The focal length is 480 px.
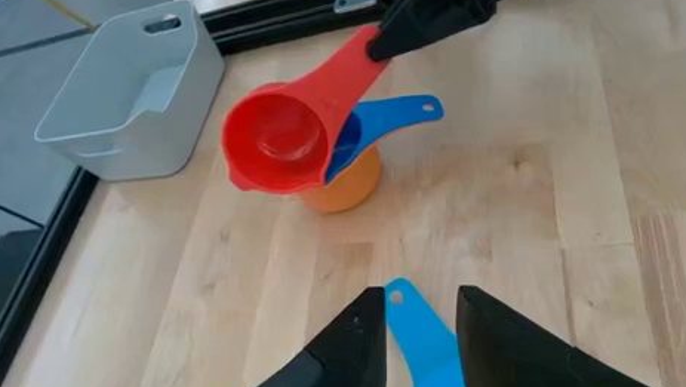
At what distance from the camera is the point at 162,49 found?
0.615m

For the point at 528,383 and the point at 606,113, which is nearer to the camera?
the point at 528,383

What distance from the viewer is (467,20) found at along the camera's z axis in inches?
12.40

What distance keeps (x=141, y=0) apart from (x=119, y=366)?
9.817 feet

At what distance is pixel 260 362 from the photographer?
360 millimetres

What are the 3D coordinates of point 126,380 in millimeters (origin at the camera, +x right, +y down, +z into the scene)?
(-177, 154, 397)

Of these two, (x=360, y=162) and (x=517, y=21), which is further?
(x=517, y=21)

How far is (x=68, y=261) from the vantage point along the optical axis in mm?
511

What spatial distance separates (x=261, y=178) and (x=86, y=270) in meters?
0.269

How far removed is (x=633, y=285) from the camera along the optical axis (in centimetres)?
28.7

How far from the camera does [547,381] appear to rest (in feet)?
0.192

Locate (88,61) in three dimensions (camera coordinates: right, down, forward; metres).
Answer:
(-0.288, -0.149, 0.577)

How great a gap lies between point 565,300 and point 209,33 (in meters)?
0.529

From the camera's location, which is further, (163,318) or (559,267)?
(163,318)

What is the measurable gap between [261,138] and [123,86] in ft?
1.166

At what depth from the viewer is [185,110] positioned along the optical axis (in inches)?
20.56

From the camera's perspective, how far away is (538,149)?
371 mm

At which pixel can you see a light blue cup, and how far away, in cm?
(360, 123), 37.8 cm
